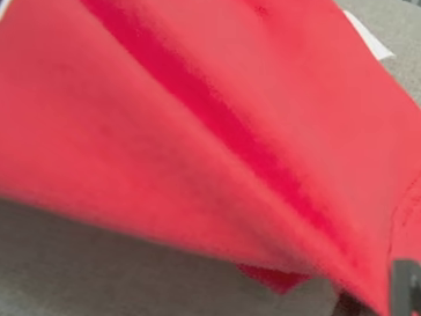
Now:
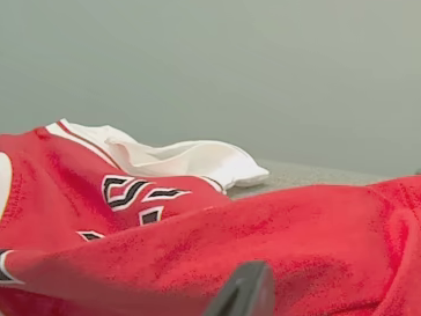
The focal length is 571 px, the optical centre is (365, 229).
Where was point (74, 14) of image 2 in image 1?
out of view
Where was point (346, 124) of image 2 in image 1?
out of view
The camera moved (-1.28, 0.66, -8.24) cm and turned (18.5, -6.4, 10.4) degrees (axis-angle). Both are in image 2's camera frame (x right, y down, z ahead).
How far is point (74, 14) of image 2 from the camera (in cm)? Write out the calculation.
Same point in image 1: out of view, so can't triangulate
Depth by eye ≈ 77.2 cm
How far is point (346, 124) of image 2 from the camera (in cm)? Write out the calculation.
Same point in image 1: out of view, so can't triangulate
Depth by eye ≈ 77.9 cm
